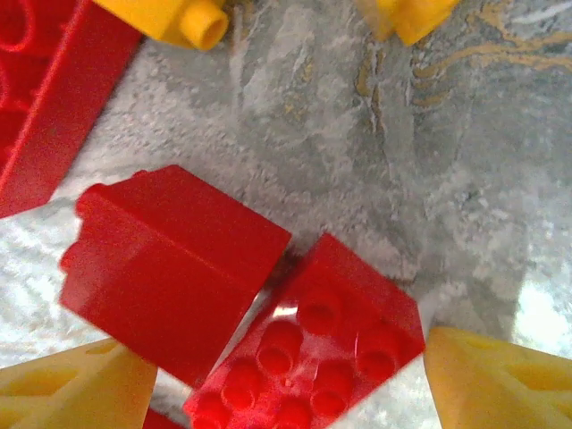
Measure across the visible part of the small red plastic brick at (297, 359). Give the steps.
Real span ≈ 3.1 cm
Edges: (253, 322), (353, 405)
Span in the image = √((353 − 253)² + (405 − 322)²) = 130 px
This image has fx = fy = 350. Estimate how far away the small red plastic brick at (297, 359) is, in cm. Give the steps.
Depth = focal length × real span ÷ span in the image = 350 × 3.1 ÷ 130 = 8.3 cm
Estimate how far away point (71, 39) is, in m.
0.068
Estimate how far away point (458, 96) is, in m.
0.076
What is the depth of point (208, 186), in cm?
9.3
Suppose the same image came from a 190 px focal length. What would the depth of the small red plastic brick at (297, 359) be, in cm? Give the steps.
Depth = focal length × real span ÷ span in the image = 190 × 3.1 ÷ 130 = 4.5 cm
